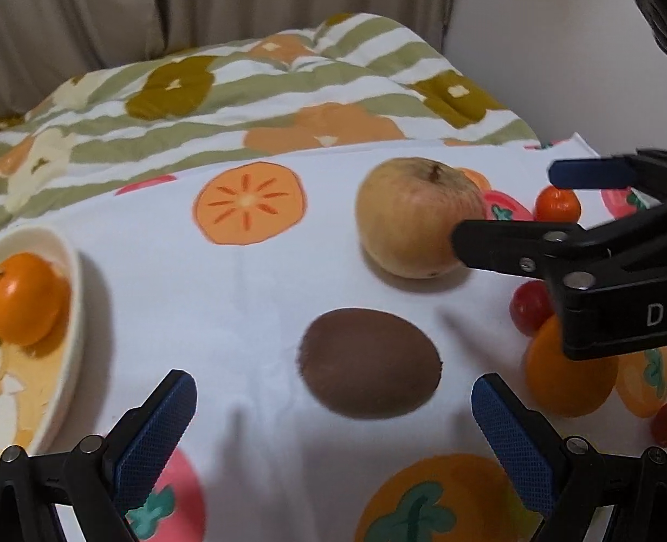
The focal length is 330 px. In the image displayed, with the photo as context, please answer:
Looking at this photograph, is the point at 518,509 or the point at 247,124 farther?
the point at 247,124

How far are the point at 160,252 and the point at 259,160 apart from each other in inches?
4.43

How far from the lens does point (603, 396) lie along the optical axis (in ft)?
0.38

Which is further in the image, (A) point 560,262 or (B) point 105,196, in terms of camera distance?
(B) point 105,196

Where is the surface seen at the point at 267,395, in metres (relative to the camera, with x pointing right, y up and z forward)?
(-0.033, -0.062, 0.156)

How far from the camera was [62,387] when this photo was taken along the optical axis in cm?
11.6

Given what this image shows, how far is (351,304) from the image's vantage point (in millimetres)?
186

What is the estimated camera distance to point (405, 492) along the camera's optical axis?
5.08 inches

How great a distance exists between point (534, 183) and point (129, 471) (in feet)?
1.10

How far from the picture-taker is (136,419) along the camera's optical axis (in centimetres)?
7.4

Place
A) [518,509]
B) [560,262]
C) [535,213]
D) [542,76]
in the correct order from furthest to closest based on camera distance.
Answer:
[542,76], [535,213], [518,509], [560,262]

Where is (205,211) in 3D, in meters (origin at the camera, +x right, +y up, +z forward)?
(-0.091, 0.043, 0.225)

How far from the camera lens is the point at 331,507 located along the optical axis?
12.5cm

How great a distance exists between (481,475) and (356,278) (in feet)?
0.43

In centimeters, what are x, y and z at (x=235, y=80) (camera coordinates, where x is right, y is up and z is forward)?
(-21.3, 41.6, 62.3)

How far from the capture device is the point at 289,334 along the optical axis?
0.573ft

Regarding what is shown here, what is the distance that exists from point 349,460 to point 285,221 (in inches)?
5.97

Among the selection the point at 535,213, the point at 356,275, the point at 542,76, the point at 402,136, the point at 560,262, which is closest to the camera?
the point at 560,262

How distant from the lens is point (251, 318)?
179 mm

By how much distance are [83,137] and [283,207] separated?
2.348ft

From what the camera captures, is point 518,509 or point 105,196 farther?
point 105,196

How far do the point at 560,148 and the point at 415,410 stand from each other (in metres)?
0.32

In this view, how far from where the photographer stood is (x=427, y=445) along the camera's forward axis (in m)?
0.14
